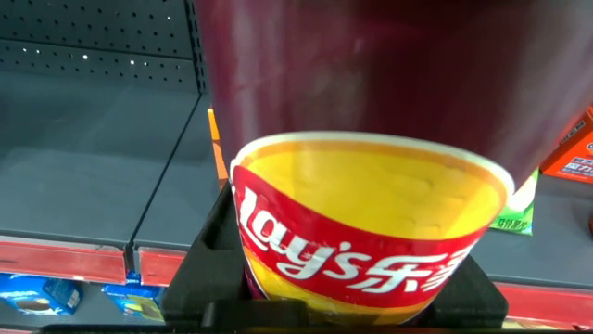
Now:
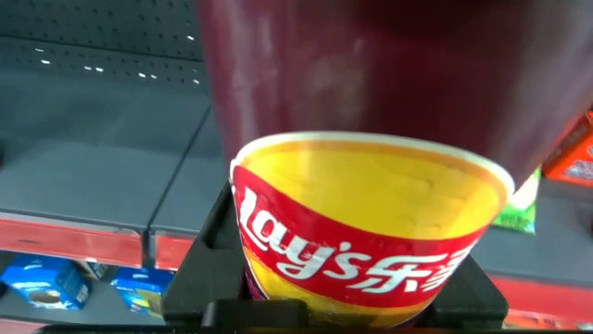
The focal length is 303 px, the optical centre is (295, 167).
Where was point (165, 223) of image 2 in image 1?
[149, 237]
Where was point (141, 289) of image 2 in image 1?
[132, 295]
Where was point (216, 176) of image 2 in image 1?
[203, 184]
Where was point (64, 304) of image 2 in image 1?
[54, 311]
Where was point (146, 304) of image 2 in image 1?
[139, 308]
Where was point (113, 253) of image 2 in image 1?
[95, 270]
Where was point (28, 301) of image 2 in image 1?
[16, 309]
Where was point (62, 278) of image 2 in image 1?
[50, 286]
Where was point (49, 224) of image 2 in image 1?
[24, 242]
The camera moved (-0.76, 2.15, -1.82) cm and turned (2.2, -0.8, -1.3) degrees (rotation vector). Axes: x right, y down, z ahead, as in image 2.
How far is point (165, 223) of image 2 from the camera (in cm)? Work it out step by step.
In image 1: (149, 237)
Lens distortion: small
Corrected for the turn = (149, 237) rotated by (-2.2, 0.8, 1.3) degrees = (151, 246)
Disparity in y = 246 - 223 = 23 px
Pixels from centre = 246 - 167 = 79 px
Depth = (focal length * move down - pixels from centre * move ahead) / disparity = (303 * 2.15 - 79 * (-1.82)) / 23 = (651.45 - (-143.78)) / 23 = 795.23 / 23 = 34.6 cm
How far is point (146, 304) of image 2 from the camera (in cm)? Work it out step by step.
In image 1: (139, 308)
Lens distortion: small
Corrected for the turn = (139, 308) rotated by (-2.2, 0.8, 1.3) degrees = (138, 318)
Disparity in y = 318 - 304 = 14 px
Pixels from centre = 318 - 167 = 151 px
Depth = (focal length * move down - pixels from centre * move ahead) / disparity = (303 * 2.15 - 151 * (-1.82)) / 14 = (651.45 - (-274.82)) / 14 = 926.27 / 14 = 66.2 cm
